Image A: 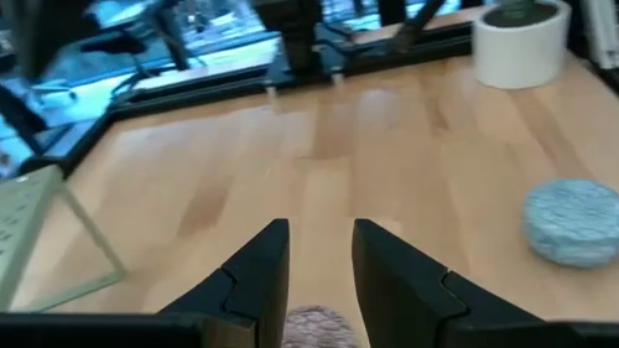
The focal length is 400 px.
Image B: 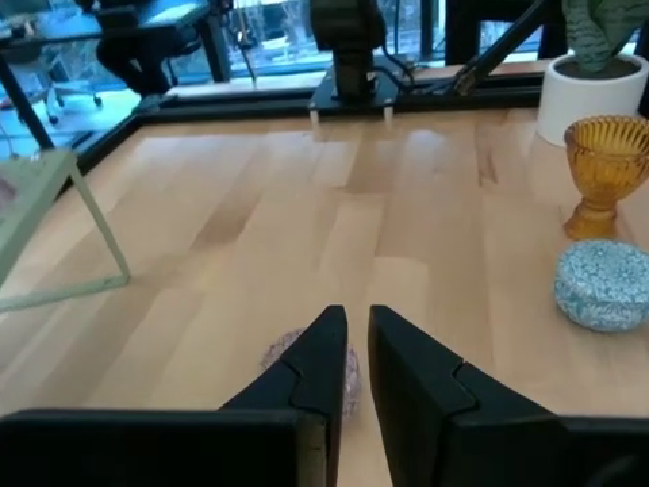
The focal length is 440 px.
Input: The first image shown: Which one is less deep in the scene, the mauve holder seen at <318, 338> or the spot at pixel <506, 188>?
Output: The mauve holder seen at <318, 338>, I think.
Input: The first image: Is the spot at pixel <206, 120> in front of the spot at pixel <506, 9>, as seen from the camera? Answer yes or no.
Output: No
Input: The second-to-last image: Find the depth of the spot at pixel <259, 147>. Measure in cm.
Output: Close to 54.1 cm.
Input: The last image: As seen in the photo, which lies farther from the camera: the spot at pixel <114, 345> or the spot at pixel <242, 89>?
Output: The spot at pixel <242, 89>, by depth.
